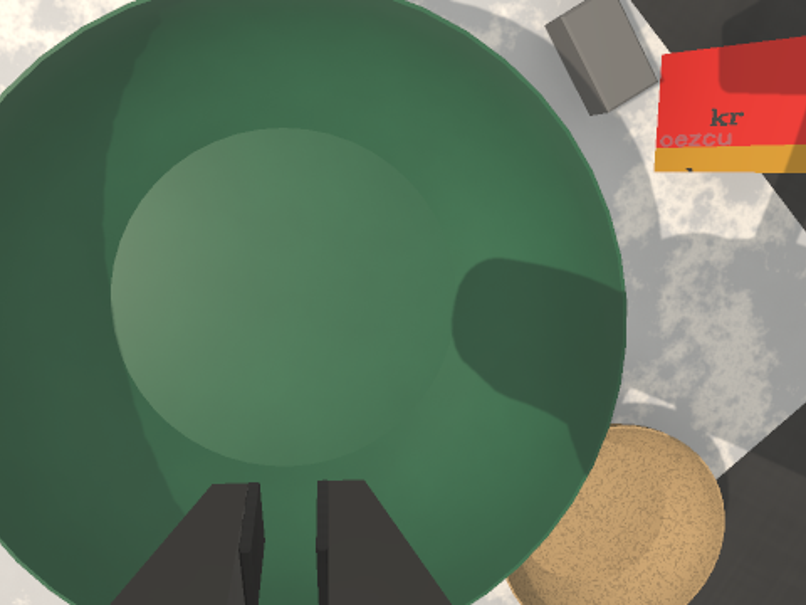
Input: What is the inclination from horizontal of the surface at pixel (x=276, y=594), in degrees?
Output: 72
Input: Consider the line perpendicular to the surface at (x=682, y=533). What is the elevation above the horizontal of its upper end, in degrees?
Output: 43
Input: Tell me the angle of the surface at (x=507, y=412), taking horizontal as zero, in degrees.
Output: 58
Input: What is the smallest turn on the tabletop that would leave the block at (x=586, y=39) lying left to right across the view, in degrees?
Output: 60
